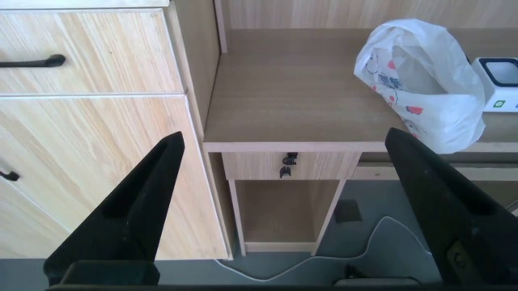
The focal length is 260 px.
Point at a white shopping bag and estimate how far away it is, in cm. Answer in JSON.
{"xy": [421, 77], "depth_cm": 63.3}
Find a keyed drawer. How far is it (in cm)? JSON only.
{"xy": [283, 165], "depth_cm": 57.2}
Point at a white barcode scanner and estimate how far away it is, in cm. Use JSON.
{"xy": [498, 81], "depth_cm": 54.1}
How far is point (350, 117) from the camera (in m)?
0.555
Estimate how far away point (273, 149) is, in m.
0.517
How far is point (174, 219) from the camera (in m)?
0.742
